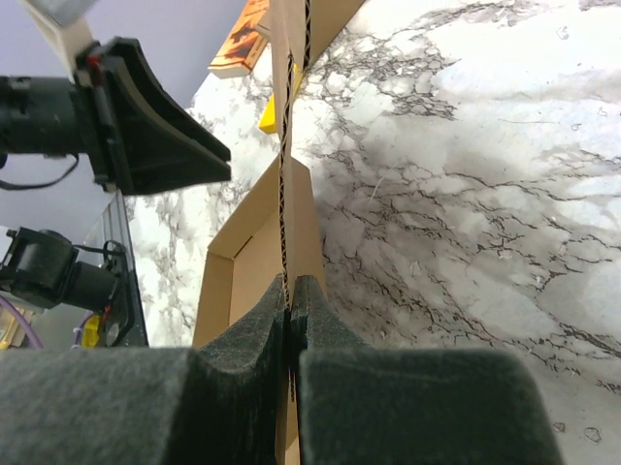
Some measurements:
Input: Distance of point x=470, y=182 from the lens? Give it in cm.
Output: 24.9 cm
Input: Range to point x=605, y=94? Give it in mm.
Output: 213 mm
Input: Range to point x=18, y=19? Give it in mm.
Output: 585 mm
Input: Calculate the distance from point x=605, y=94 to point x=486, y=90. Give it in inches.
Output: 2.9 in
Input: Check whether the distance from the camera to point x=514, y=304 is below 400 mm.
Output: Yes
